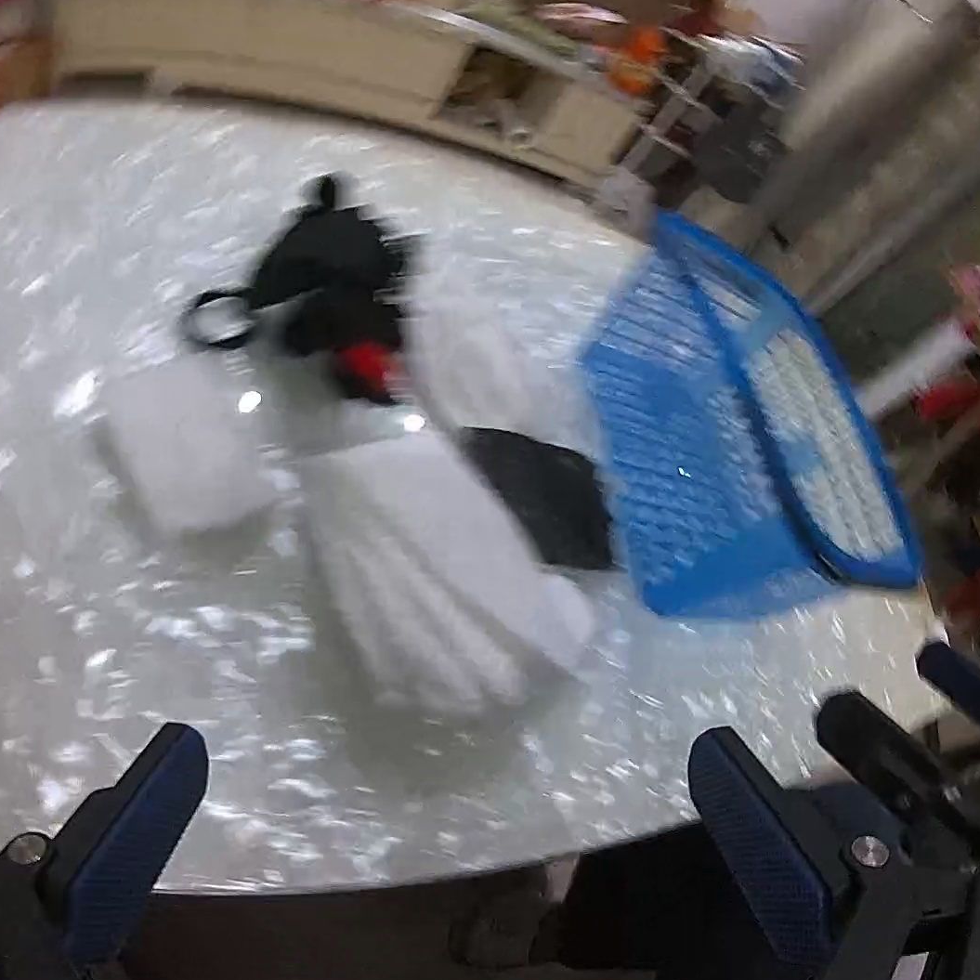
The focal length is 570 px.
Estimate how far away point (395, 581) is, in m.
0.25
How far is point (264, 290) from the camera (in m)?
0.28
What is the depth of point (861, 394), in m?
1.66
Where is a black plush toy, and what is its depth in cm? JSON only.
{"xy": [332, 282], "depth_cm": 27.0}
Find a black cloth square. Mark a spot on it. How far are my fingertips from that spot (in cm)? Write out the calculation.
Where the fingertips would meet: pixel (442, 708), depth ≈ 13.1 cm
Black cloth square: pixel (552, 496), depth ≈ 32.6 cm
Forward = object depth − fingertip depth = 32.6 − 13.1 = 19.5 cm
Right of the fingertips ≈ 6.3 cm
Down from the fingertips ≈ -7.1 cm
Distance = √(forward² + right² + down²) = √(19.5² + 6.3² + (-7.1)²) = 21.7 cm
